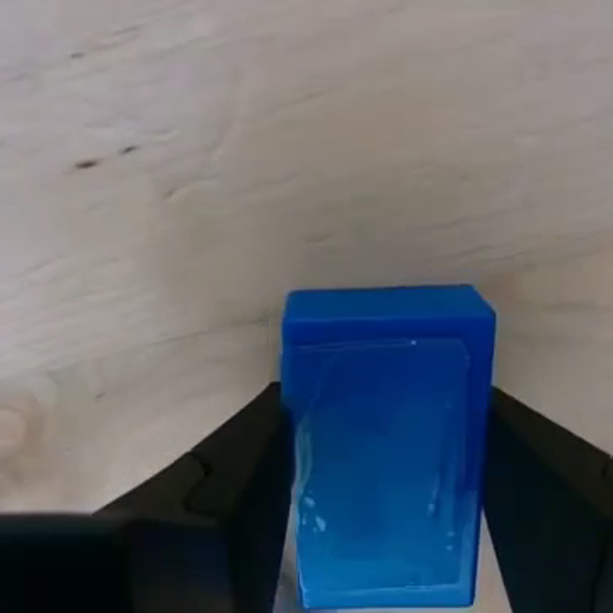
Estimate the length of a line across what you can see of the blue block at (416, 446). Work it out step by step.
Physical size: about 3.0 cm
Edges: (297, 446), (482, 446)
Size in pixels = 482 - 297 = 185 px
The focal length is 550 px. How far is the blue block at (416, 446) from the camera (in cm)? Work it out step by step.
Depth = focal length * physical size / size in pixels = 550 * 3.0 / 185 = 8.9 cm
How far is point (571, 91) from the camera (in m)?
0.09
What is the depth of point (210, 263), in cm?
9.6
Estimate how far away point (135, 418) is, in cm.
10.6
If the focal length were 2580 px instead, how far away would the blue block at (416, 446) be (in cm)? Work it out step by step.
Depth = focal length * physical size / size in pixels = 2580 * 3.0 / 185 = 41.8 cm
